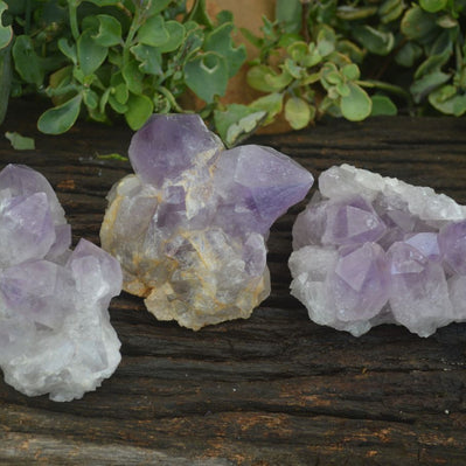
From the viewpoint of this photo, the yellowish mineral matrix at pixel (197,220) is sixty-five centimetres away.
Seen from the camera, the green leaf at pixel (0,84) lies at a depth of sixty-eight centimetres.
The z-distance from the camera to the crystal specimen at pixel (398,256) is sixty-five centimetres.
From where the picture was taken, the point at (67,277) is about sixty-three centimetres away.
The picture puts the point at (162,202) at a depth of sixty-five centimetres.
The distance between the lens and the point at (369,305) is sixty-five centimetres.
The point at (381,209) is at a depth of sixty-eight centimetres.
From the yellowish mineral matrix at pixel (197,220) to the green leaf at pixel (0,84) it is thirteen centimetres.
